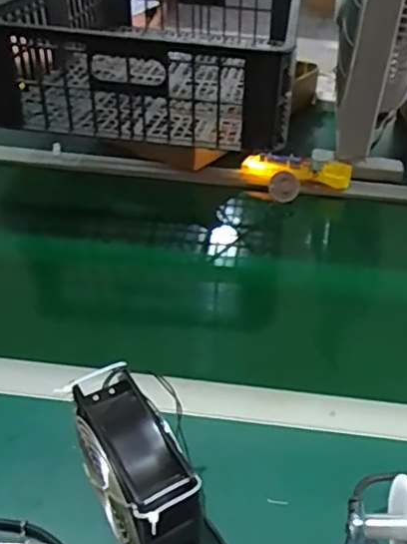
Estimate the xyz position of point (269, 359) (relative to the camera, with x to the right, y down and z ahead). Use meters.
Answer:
(0.114, 0.151, 0.992)

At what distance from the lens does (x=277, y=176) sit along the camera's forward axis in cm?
87.5

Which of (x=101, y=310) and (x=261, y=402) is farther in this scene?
(x=101, y=310)

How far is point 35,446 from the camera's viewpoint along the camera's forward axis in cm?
51.6

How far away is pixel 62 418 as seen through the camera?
0.54 m

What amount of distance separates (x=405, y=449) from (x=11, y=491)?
33.7 cm

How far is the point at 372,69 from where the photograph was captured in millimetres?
790

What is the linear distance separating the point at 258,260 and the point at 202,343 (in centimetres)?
17.9

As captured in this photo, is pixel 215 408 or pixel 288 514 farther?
pixel 215 408

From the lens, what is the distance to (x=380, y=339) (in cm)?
95.2

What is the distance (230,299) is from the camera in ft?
3.08

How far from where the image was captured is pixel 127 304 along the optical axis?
970mm

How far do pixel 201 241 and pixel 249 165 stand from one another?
0.14 meters

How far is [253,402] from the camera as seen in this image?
21.99 inches

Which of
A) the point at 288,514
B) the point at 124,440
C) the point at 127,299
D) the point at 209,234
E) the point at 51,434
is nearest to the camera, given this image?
the point at 124,440

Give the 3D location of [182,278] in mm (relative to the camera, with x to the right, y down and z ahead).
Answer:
(-30, 12, 908)

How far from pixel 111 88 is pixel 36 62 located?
6.19 inches

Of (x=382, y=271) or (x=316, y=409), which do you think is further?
(x=382, y=271)

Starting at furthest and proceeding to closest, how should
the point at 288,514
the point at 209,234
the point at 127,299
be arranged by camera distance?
the point at 127,299 → the point at 209,234 → the point at 288,514

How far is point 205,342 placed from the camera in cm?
97.9

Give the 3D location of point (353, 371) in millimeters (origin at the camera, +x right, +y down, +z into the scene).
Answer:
(258, 172, 980)

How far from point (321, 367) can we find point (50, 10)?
28.05 inches

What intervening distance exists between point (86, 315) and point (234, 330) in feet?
0.81
